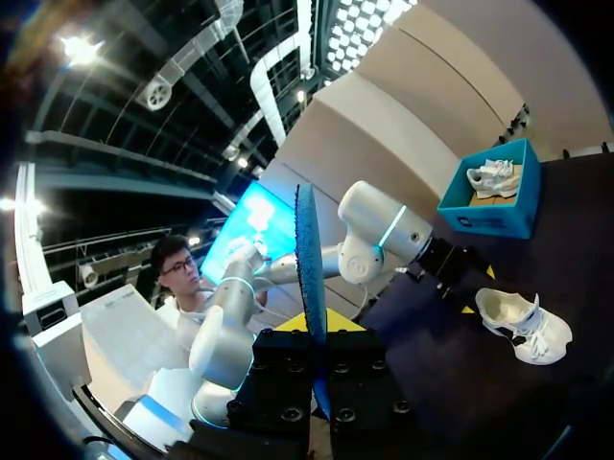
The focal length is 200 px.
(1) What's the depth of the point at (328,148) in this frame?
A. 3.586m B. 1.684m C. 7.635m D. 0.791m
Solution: B. 1.684m
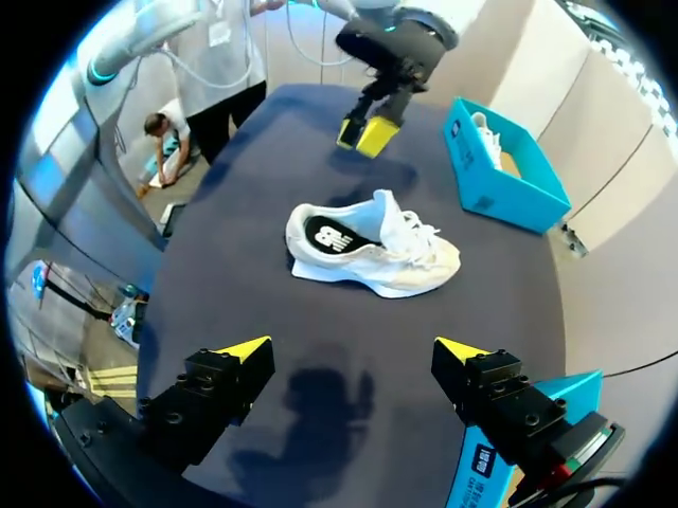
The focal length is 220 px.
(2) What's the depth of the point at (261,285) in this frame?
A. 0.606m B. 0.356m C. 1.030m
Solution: B. 0.356m
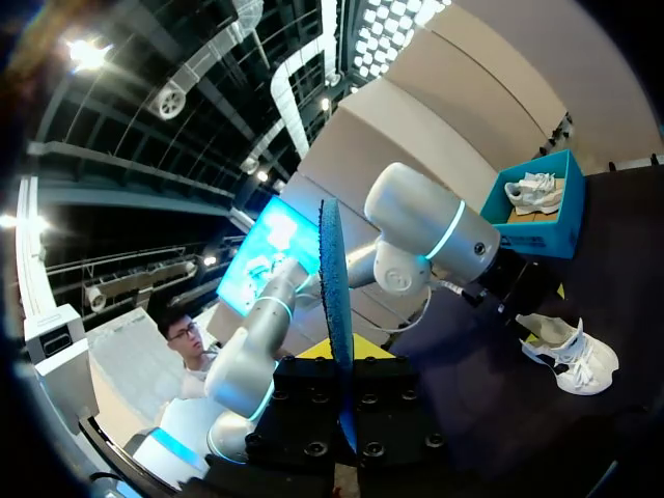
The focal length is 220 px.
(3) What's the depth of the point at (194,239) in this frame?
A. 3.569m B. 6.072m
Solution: B. 6.072m
